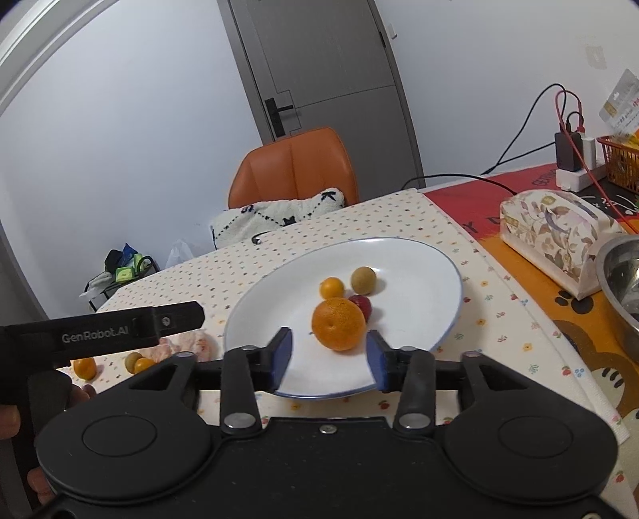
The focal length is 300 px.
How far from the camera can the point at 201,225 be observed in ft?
5.755

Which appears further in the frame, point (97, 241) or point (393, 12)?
point (97, 241)

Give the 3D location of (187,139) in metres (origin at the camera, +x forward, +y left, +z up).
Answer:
(1.521, 0.832, 0.738)

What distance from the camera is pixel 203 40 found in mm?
1264

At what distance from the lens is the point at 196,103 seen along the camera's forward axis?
1.437 m

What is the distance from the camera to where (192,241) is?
179.1 cm

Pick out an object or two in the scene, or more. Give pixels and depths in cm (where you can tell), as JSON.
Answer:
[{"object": "white plate", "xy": [419, 272], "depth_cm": 26.6}, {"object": "green-brown fruit", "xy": [364, 280], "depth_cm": 28.0}, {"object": "small orange fruit", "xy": [332, 288], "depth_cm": 27.4}, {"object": "floral tissue box", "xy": [559, 240], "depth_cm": 20.2}, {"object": "steel bowl", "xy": [623, 280]}, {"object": "red basket", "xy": [619, 164]}]

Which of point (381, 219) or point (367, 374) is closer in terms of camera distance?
point (367, 374)

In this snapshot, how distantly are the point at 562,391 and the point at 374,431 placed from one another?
166 mm

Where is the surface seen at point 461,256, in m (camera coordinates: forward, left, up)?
(0.299, -0.144, 0.008)

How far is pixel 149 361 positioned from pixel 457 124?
1.326 metres

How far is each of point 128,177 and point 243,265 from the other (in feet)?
5.525

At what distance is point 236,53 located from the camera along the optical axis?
51.91 inches

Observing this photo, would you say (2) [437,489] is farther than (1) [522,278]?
No

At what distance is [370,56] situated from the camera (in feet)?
4.598

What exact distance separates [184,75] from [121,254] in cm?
121.0

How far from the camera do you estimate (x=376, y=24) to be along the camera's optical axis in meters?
1.310

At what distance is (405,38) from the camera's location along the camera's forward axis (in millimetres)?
1162
